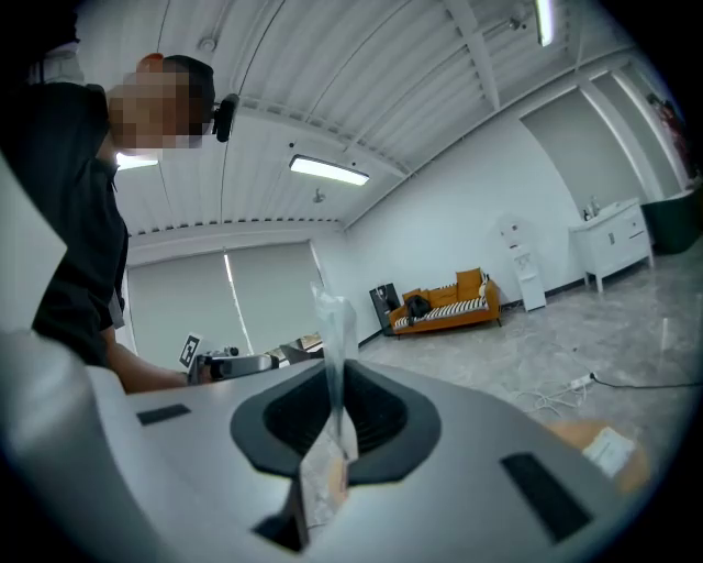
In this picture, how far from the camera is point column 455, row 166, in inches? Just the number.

83.6

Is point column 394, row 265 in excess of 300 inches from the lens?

no

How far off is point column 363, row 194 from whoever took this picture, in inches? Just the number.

125.3

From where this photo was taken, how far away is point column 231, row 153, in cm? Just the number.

136.0

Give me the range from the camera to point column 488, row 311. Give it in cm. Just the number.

170.4

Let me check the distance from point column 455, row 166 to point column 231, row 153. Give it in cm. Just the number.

322.8

